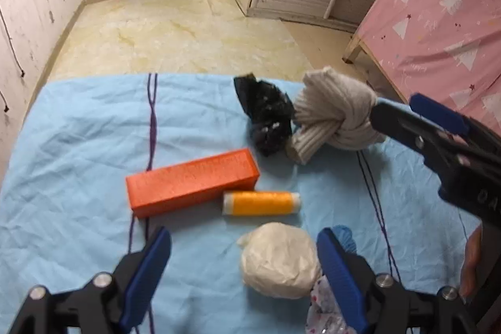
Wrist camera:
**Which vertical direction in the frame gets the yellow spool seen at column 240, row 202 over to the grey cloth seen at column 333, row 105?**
Up.

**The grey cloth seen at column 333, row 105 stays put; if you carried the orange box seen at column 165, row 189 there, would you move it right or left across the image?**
Right.

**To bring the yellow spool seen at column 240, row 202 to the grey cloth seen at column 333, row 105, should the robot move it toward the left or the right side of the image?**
Right.

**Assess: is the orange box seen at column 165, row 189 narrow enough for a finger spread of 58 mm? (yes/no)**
Yes.

